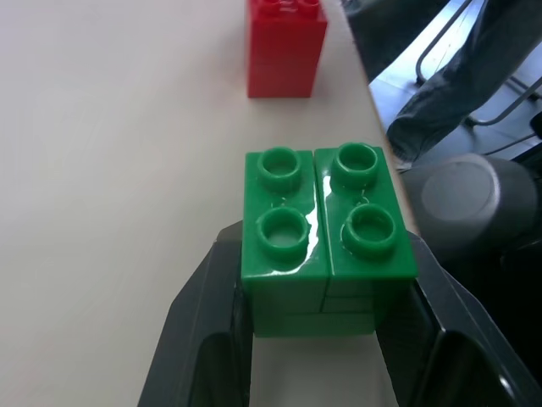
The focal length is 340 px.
Query: Of point (276, 170) and point (227, 99), which lies nearer to the camera?
Result: point (276, 170)
Query: Point (227, 99) is how far from the green cube at (323, 237)?
Result: 106 mm
Query: Where along the depth axis is the green cube at (323, 237), counting from the camera?
Result: 68 mm
Query: distance point (359, 180) and point (294, 251)
Result: 22 mm
